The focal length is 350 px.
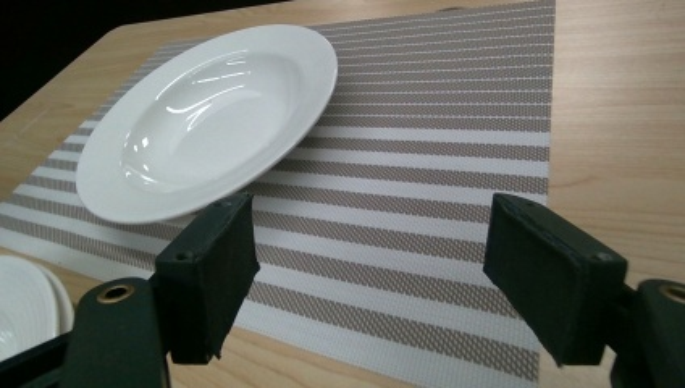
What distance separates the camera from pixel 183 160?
0.29m

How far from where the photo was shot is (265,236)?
21.8 centimetres

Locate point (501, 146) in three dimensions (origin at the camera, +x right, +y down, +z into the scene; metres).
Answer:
(0.094, -0.028, 0.206)

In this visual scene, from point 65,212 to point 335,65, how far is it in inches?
10.27

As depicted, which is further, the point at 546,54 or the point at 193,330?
the point at 546,54

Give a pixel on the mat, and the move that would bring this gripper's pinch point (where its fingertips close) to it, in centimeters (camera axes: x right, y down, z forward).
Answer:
(420, 162), offset (4.0, -2.6, 10.5)

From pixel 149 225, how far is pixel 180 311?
0.715 ft

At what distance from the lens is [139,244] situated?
248 millimetres

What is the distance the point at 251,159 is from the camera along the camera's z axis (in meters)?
0.22

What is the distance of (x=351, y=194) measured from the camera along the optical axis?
0.718 ft

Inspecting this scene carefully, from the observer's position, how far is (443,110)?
23.8cm

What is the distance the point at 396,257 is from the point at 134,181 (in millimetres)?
196

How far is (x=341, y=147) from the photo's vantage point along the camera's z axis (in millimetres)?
247

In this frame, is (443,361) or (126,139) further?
(126,139)

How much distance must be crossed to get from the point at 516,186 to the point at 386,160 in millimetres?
77

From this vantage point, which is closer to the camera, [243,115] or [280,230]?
[280,230]

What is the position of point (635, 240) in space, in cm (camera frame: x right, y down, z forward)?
(13.0, 2.1, 15.4)

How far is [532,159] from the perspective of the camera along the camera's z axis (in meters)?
0.20
